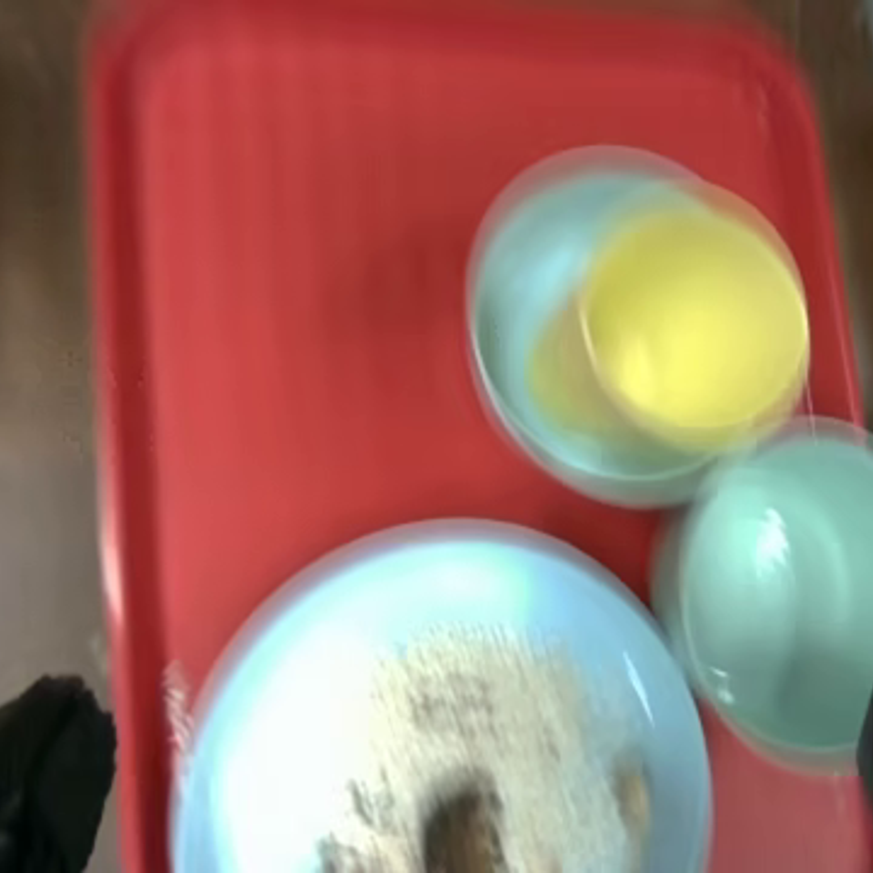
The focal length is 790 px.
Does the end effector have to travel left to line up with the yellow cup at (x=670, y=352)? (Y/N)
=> N
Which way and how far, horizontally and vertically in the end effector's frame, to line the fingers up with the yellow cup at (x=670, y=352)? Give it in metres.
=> right by 0.064 metres, down by 0.021 metres
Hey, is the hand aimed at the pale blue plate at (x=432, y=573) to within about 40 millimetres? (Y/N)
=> N
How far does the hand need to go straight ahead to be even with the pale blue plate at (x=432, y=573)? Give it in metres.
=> ~0.159 metres
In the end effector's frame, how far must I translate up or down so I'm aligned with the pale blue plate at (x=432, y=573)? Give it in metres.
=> down by 0.094 metres
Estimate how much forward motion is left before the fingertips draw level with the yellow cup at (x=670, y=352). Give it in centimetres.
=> ~18.6 centimetres
